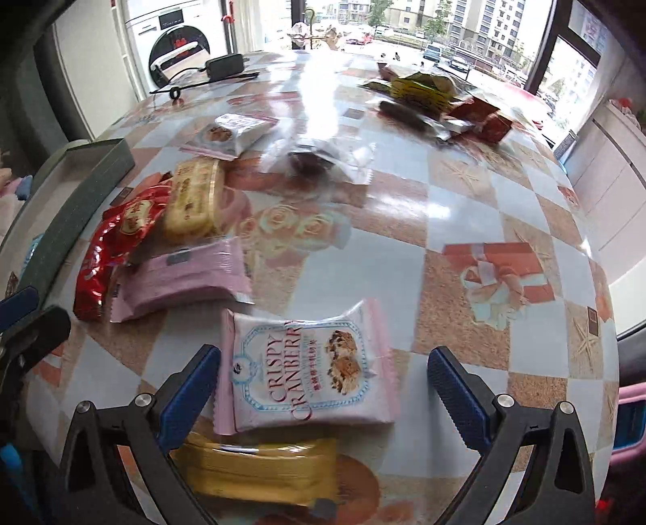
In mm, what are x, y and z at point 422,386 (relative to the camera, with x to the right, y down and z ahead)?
(48, 54, 107)

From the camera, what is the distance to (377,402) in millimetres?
93

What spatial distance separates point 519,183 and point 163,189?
320 mm

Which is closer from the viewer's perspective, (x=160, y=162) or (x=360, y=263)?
(x=360, y=263)

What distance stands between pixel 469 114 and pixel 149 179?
36.0 centimetres

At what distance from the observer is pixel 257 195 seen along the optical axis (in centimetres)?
16.0

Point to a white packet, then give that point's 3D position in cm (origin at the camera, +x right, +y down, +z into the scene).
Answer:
(229, 133), at (-7.7, -11.5, 16.6)

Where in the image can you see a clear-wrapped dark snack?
(311,161)

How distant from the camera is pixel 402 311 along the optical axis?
0.125 metres

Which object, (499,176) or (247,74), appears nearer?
(499,176)

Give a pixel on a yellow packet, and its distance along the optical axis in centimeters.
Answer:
[258, 468], 7.6 centimeters

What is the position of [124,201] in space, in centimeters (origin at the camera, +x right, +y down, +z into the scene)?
(-18.1, -6.7, 16.2)

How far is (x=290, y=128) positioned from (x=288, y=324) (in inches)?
7.45

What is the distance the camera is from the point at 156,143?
0.207m

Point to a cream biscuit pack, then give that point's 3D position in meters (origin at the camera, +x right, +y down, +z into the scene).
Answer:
[194,201], at (-0.083, -0.047, 0.137)

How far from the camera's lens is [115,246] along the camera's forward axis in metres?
0.125

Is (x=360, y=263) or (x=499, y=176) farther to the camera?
(x=499, y=176)

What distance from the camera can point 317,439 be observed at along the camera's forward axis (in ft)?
0.304

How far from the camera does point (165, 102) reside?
27.5cm

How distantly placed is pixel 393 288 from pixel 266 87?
0.320 metres

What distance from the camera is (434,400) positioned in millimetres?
103
